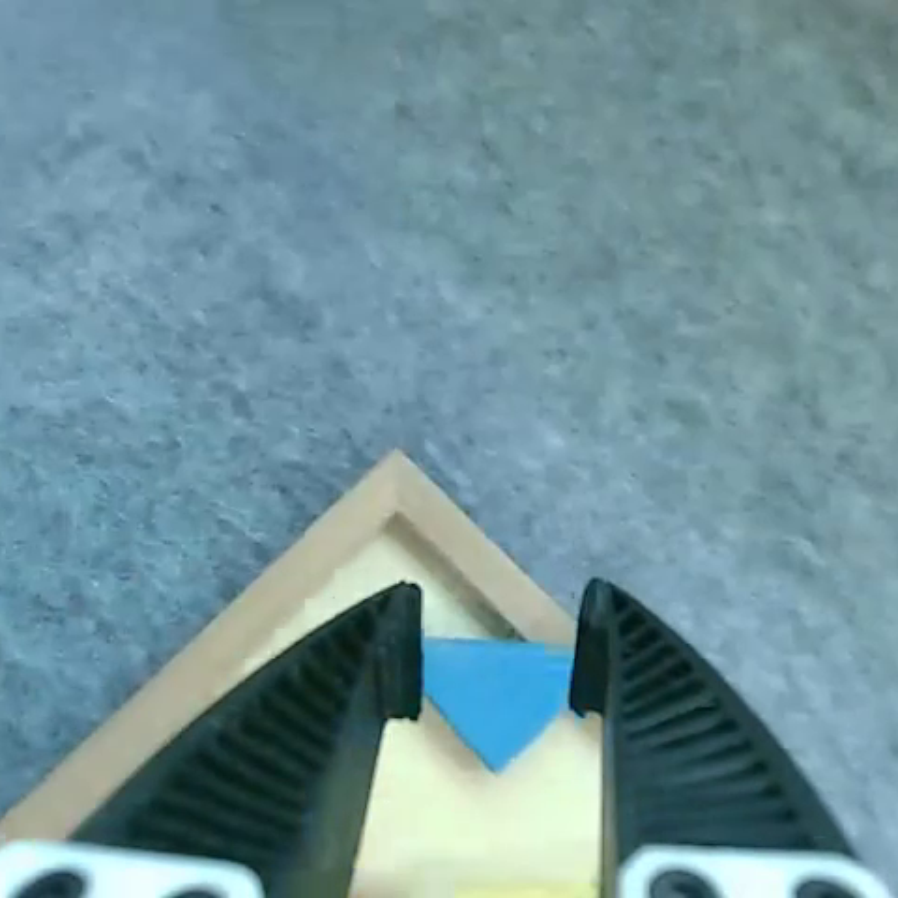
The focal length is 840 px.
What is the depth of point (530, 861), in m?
0.165
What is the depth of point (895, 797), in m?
0.180
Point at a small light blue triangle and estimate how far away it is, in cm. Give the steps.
Location: (496, 698)
Opposite edges: (487, 767), (499, 640)
Size in the image = sqrt((499 - 487)^2 + (767 - 640)^2) = 128 px
Physical size ≈ 2.4 cm
Depth = focal length * physical size / size in the image = 840 * 2.4 / 128 = 15.8 cm
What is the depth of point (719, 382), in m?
0.204
